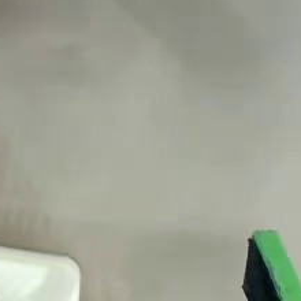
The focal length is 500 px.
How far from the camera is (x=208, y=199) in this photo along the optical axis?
0.382 meters

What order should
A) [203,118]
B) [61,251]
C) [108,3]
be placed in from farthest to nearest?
[61,251]
[203,118]
[108,3]

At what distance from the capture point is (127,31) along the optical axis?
1.132 ft

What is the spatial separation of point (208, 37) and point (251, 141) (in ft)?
0.274

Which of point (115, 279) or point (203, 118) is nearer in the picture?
point (203, 118)

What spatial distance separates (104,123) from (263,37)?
5.20 inches

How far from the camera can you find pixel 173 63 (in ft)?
1.151

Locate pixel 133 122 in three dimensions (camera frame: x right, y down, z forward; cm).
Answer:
(-1.2, -2.1, 36.5)

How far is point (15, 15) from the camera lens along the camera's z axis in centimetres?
34.4

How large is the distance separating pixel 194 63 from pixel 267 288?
24.9 centimetres

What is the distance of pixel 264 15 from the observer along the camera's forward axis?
0.338 meters

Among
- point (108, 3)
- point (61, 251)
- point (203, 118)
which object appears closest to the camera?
point (108, 3)

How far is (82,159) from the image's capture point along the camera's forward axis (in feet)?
1.234

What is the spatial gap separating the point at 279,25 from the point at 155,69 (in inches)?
3.76

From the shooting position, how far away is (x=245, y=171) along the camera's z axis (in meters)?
0.374

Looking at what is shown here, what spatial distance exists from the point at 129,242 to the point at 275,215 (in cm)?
11.9

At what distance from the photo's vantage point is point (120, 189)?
1.254 ft

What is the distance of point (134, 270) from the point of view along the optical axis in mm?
404

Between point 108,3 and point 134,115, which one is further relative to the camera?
point 134,115

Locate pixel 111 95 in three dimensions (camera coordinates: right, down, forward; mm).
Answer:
(-28, -40, 360)

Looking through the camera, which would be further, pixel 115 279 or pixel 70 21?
pixel 115 279

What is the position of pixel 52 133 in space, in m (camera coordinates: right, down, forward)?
(-0.074, -0.013, 0.371)

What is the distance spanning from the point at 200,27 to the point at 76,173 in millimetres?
144
